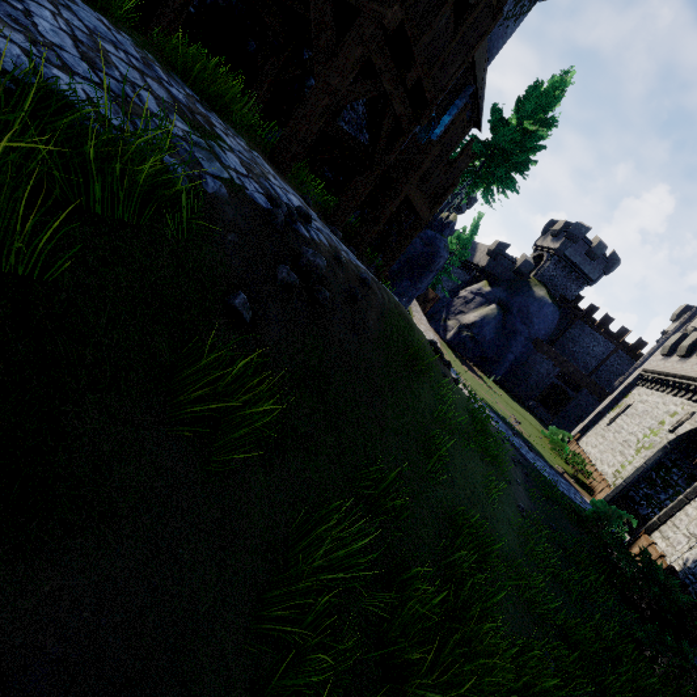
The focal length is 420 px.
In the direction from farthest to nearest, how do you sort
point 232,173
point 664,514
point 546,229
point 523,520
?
point 546,229, point 664,514, point 523,520, point 232,173

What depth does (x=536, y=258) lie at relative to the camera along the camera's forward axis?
157ft

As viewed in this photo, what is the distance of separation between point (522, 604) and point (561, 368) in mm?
38833

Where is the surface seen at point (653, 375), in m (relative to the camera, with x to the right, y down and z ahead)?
(21.09, 1.84, 29.49)

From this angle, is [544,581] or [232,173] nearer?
[232,173]

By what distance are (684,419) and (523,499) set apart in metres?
15.2

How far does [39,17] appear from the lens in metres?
2.97

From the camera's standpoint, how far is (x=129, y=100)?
3.20 metres

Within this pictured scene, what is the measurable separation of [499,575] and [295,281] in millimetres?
5930

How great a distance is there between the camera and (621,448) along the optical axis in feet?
84.2

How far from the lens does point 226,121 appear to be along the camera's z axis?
17.6ft

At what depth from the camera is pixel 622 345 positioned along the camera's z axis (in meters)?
46.4

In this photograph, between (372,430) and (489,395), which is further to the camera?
(489,395)

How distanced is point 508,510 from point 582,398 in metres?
35.9

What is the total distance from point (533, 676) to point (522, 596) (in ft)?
6.44

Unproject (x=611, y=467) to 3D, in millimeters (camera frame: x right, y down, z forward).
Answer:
(15368, 6937, 24912)

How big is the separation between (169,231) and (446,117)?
27437 mm

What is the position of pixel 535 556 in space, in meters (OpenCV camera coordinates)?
(3.99, 4.45, 9.08)

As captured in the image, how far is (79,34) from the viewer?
3312mm

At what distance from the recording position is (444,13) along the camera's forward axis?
7284 millimetres

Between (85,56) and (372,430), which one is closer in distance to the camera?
(85,56)

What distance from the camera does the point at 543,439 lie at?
29.8 meters

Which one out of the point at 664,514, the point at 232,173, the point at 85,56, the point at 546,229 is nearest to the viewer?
the point at 85,56
